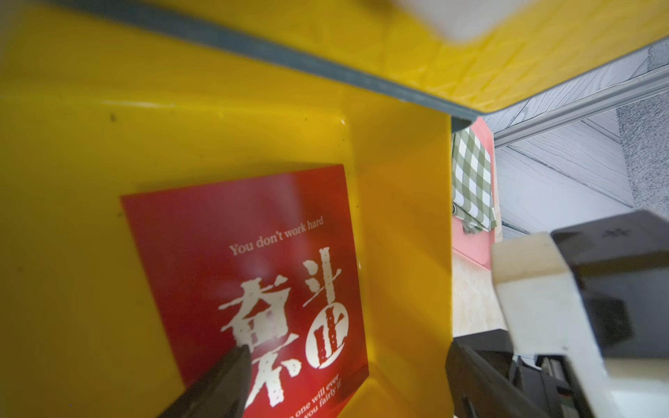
Is the gap between the gripper fingertips and the green-white checked cloth at (472, 189) larger than 700mm, measured in a straight line?
no
If the robot's other arm moved the pink tray at (470, 246) into line with this gripper, toward which side of the image would it move it?
left
